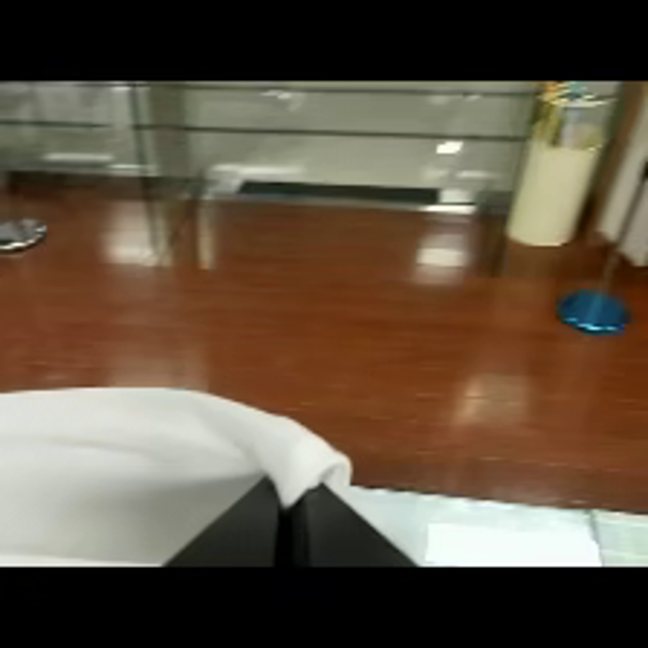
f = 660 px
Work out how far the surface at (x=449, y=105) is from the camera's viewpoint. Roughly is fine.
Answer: Around 108 cm.
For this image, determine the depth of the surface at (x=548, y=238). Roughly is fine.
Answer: Around 102 cm.
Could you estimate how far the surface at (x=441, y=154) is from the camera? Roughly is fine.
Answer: Around 114 cm.
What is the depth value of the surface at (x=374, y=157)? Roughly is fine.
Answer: Around 117 cm.
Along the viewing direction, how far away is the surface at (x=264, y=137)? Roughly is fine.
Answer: Around 118 cm.
